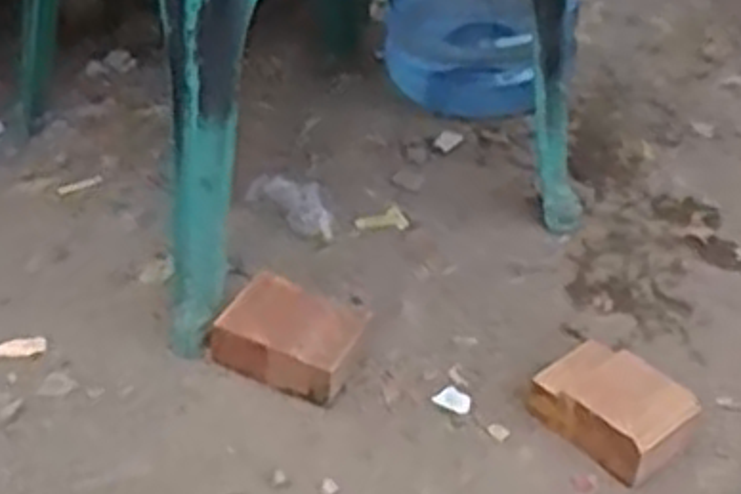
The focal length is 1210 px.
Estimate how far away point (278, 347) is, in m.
1.219
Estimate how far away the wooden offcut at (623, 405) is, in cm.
119.3
